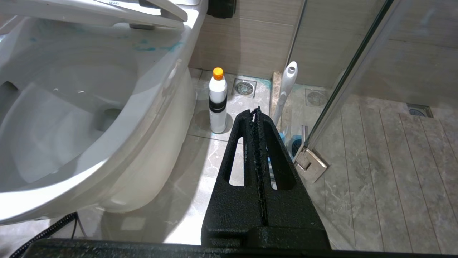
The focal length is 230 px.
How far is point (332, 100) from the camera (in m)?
0.38
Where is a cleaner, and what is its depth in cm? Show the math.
Position in the image: (218, 101)
Opposite edges: (208, 100), (227, 100)
Apparent span = 227 - 208 = 19 px
Actual span ≈ 6.0 cm
Depth = focal length · actual span / apparent span = 230 · 6.0 / 19 = 72.6 cm
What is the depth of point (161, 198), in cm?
74.1
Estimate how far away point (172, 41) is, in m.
0.55
